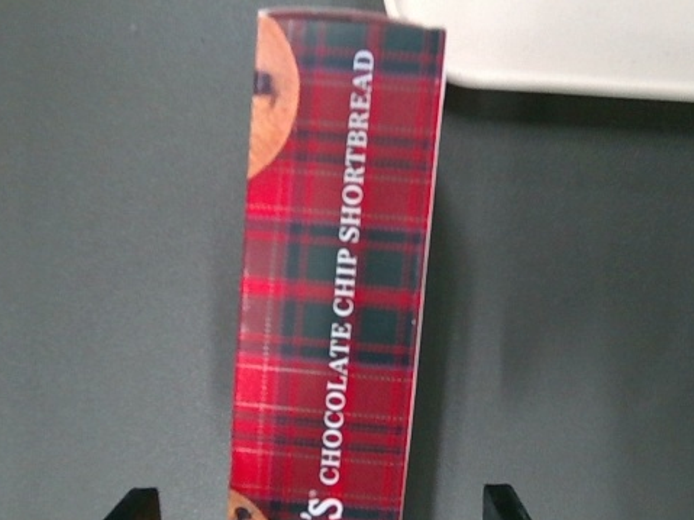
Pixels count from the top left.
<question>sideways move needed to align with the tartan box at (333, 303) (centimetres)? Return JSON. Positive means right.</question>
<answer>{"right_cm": 0.7}</answer>
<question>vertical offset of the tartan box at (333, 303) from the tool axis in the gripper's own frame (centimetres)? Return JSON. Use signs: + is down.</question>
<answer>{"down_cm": -6.0}</answer>
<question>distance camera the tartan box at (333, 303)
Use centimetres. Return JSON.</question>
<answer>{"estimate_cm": 12.1}</answer>
